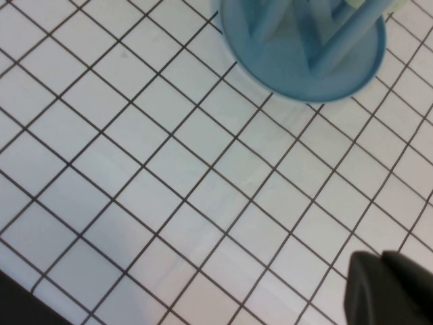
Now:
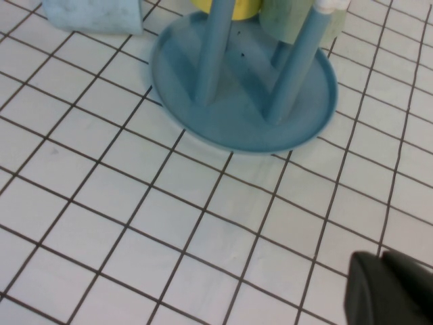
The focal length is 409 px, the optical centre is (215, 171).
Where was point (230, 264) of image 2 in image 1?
[245, 186]
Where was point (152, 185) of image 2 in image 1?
[198, 106]
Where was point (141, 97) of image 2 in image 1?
[206, 20]
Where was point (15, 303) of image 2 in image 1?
[77, 173]
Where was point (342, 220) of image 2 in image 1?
[347, 174]
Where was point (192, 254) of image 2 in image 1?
[217, 170]
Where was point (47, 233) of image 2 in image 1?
[108, 125]
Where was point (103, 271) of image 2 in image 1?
[146, 166]
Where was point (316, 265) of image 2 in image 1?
[313, 204]
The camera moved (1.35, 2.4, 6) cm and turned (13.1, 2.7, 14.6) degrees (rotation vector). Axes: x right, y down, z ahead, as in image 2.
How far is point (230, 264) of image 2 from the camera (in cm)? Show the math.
In image 1: (245, 186)
Lens distortion: small
Without the rotation = (245, 186) rotated by (-13.1, -2.7, -14.6) degrees = (242, 275)
Disparity in x = 242 − 230 = 12 px
Pixels from centre = 242 − 215 = 27 px
Depth = (focal length × move right − pixels from centre × move ahead) ÷ disparity = (409 × 1.35 − 27 × 6) ÷ 12 = (552.15 − 162) ÷ 12 = 390.15 ÷ 12 = 32.5 cm
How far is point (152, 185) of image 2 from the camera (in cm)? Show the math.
In image 1: (198, 106)
Lens distortion: small
Without the rotation = (198, 106) rotated by (-13.1, -2.7, -14.6) degrees = (175, 208)
Disparity in x = 175 − 152 = 23 px
Pixels from centre = 175 − 215 = -40 px
Depth = (focal length × move right − pixels from centre × move ahead) ÷ disparity = (409 × 1.35 − (-40) × 6) ÷ 23 = (552.15 − (-240)) ÷ 23 = 792.15 ÷ 23 = 34.4 cm
